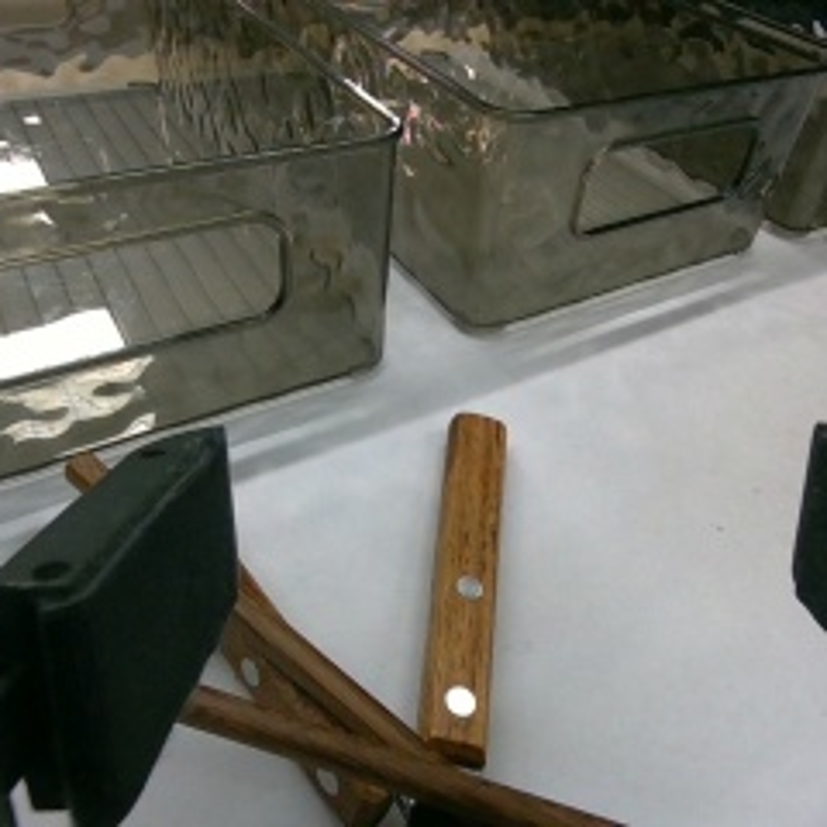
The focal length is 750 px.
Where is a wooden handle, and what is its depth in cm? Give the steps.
Location: (466, 559)
Endpoints: (433, 588), (495, 592)
Size in pixels = sqrt((495 - 433)^2 + (592 - 588)^2) = 62 px
Physical size ≈ 1.4 cm
Depth = focal length * physical size / size in pixels = 750 * 1.4 / 62 = 16.9 cm
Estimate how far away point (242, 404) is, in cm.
21.4
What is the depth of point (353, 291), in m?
0.21
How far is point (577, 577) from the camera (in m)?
0.19
